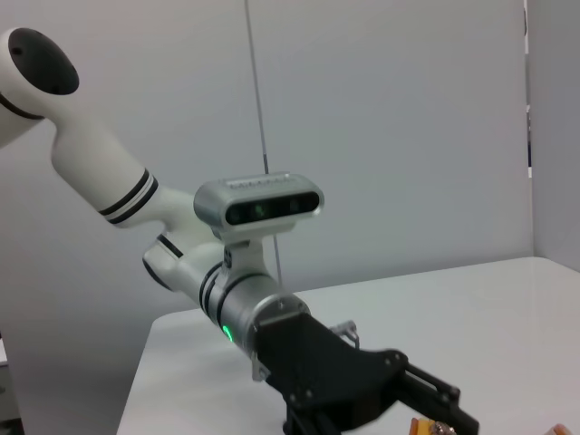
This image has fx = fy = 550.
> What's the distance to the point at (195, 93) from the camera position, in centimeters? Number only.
79.0
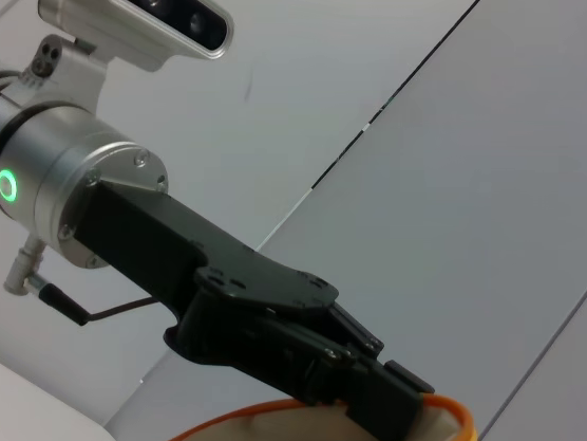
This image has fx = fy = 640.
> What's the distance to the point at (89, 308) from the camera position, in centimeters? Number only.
76.9
